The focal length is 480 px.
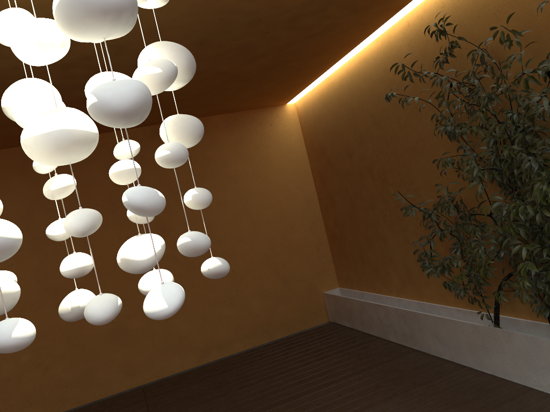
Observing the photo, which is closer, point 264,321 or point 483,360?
point 483,360

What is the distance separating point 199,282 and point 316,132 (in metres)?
2.40

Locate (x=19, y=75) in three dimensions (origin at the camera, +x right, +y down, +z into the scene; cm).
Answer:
(-183, -93, 340)

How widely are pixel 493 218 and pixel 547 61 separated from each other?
993mm

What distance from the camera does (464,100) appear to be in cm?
334

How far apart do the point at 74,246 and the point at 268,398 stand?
284 centimetres

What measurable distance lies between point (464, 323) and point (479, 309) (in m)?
0.27

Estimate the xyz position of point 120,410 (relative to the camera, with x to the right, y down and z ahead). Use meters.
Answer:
(-1.58, 2.09, 4.85)

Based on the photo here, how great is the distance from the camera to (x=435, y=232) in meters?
3.63

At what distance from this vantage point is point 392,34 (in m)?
4.28

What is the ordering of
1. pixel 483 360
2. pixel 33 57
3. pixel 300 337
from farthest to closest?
1. pixel 300 337
2. pixel 483 360
3. pixel 33 57

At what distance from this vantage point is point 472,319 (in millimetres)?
4093

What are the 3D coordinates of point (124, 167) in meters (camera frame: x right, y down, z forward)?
(-0.37, -0.09, 1.17)

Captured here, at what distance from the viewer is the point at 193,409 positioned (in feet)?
14.5

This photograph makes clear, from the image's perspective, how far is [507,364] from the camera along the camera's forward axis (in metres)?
3.50

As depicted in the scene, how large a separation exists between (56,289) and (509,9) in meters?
5.10

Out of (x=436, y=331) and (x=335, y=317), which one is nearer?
(x=436, y=331)

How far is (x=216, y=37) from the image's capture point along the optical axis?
357cm

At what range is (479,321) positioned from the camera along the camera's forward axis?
4016 millimetres

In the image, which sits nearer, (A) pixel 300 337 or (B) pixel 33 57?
(B) pixel 33 57

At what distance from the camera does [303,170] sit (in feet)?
21.3

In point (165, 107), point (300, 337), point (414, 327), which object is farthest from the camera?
point (300, 337)

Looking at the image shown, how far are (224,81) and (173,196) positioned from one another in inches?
69.2
